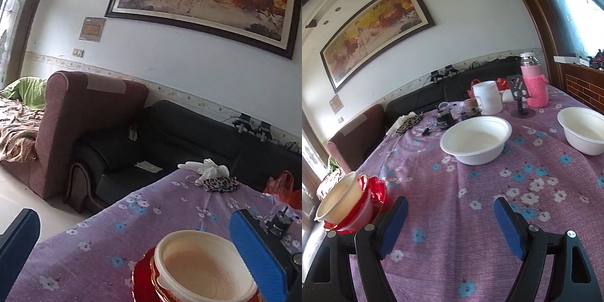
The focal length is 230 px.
How far do you reckon the cream plastic bowl at <203, 268> is from the spot at pixel <63, 24>? Tell me briefly.
Close to 302 cm.
depth from camera for the spot at pixel <63, 62>
Tell me briefly.
251 cm or so.
Let me know the depth of the cream plastic bowl at <203, 268>. Tell me briefly.
Maybe 30 cm.
